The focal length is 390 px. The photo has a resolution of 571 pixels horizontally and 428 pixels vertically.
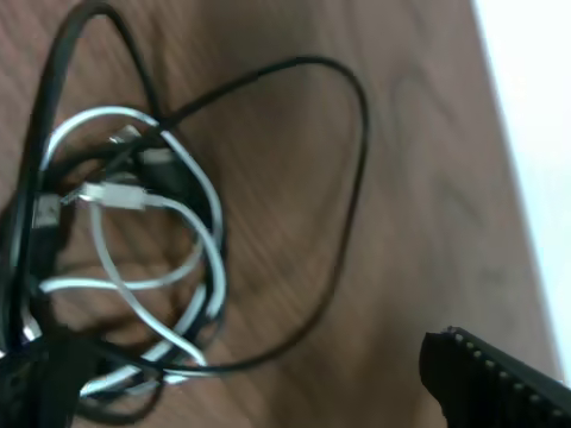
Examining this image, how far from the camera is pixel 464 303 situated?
389 millimetres

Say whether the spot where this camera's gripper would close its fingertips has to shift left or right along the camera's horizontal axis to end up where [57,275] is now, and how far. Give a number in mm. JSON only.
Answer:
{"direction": "left", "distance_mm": 96}

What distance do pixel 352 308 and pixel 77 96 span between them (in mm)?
226

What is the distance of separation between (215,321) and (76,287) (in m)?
0.08

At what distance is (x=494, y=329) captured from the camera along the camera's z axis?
17.25 inches

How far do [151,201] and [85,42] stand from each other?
0.07m

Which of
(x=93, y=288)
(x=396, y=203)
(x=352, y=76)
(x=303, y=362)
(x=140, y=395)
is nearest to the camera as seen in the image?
(x=93, y=288)

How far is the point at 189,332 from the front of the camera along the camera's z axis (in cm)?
20.8

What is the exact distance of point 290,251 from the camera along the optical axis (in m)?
0.25

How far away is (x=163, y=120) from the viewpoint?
18.3cm

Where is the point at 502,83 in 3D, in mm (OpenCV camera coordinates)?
(188, -113, 346)

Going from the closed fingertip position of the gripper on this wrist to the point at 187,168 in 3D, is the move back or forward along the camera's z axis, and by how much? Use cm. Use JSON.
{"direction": "forward", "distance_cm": 9.9}

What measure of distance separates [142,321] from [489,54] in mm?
341

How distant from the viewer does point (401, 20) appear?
268 millimetres

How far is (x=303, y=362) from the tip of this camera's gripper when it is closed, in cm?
19.0

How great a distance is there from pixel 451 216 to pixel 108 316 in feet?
0.94

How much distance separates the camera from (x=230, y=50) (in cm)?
19.8

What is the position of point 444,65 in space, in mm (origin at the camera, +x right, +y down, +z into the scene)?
(121, -114, 303)

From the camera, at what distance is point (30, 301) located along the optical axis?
162 millimetres

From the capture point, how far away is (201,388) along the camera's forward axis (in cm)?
22.4

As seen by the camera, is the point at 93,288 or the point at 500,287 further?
the point at 500,287

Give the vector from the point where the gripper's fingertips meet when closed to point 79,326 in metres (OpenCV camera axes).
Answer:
(-0.091, 0.020, 0.082)

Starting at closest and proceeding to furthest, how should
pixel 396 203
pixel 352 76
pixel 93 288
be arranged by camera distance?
1. pixel 93 288
2. pixel 352 76
3. pixel 396 203

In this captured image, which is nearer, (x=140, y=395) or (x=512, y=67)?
(x=140, y=395)

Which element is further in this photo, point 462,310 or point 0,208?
point 462,310

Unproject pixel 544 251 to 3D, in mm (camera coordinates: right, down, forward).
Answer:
(291, 42, 452)

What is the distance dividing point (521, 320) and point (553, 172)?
7.78 inches
